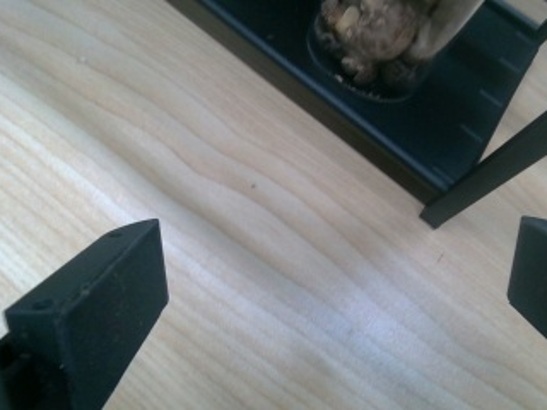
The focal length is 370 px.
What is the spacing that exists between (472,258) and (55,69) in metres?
0.181

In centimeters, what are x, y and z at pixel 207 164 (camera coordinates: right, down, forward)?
(-2.4, -1.5, 14.0)

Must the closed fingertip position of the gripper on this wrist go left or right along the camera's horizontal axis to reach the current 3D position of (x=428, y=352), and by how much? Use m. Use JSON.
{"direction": "right", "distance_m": 0.038}

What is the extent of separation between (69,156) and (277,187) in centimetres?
7.2

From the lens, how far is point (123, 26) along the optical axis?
162 millimetres

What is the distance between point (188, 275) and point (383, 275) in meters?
0.070

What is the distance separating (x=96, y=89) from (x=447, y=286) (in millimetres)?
154

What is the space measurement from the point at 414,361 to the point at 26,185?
14.0 centimetres

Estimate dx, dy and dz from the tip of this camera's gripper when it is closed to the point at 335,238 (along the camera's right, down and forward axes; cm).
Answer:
(0.6, 0.6, 2.8)

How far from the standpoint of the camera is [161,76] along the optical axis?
15.5 cm

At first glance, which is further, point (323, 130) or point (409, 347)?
point (323, 130)

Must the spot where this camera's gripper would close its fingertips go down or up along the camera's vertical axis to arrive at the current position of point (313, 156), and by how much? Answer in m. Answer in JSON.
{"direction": "up", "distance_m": 0.027}

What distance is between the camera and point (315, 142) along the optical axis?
15.9 cm

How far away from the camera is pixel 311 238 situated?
13.6cm

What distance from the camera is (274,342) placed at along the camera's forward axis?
0.117 metres

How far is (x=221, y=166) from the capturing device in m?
0.141

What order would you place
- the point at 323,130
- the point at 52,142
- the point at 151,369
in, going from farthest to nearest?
the point at 323,130, the point at 52,142, the point at 151,369

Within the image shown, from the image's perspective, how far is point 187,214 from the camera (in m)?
0.129

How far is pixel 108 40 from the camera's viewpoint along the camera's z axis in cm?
15.6

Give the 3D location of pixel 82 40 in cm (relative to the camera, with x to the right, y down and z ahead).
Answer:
(-7.5, -6.5, 15.2)

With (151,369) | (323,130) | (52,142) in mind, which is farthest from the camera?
(323,130)

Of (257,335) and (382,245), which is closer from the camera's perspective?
(257,335)

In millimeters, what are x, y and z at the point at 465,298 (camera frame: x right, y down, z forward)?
(77, 37, 142)

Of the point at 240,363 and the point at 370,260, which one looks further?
the point at 370,260

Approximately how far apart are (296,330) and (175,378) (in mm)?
39

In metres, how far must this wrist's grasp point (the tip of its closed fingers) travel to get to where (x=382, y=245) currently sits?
0.042

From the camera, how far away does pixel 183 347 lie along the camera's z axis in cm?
11.1
